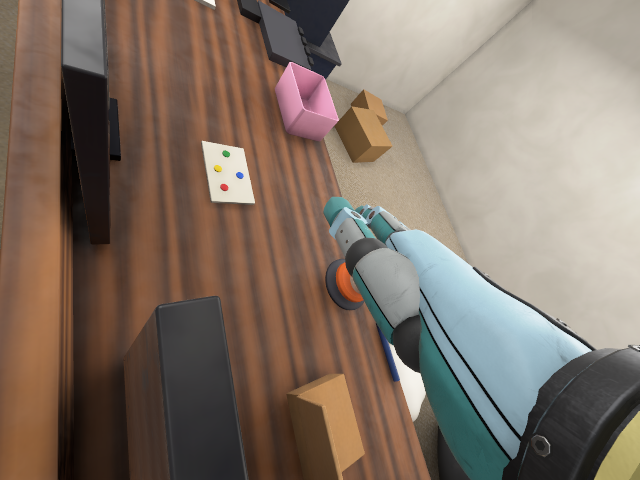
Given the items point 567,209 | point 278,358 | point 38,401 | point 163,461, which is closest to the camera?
point 163,461

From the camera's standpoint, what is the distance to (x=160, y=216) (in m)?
0.452

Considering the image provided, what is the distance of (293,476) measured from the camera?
1.381 feet

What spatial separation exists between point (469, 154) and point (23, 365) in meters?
3.133

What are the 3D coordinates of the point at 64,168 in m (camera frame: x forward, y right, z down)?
(0.322, -0.309, -0.086)

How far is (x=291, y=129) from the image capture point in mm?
703

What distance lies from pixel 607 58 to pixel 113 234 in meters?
3.092

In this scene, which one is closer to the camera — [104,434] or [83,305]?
[104,434]

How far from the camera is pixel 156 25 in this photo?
599 millimetres

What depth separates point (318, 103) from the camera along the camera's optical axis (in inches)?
30.87

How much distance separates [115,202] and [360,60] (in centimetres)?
254.5

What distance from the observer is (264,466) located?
0.404 m

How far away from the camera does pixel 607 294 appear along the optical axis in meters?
1.950

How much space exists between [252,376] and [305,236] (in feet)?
0.998

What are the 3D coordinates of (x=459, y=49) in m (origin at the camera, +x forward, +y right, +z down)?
(2.513, 1.313, -1.793)

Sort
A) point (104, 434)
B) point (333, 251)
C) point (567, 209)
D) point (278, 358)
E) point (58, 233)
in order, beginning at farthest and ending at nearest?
1. point (567, 209)
2. point (333, 251)
3. point (278, 358)
4. point (104, 434)
5. point (58, 233)

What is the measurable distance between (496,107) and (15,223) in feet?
10.362

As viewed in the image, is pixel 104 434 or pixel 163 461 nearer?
pixel 163 461

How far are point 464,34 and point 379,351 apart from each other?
2.955 meters

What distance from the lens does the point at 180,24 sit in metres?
0.642

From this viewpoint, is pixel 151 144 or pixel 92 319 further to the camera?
pixel 151 144

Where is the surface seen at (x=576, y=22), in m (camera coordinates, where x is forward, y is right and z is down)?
(2.029, 1.950, -1.653)

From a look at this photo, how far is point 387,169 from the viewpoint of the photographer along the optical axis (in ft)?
8.082
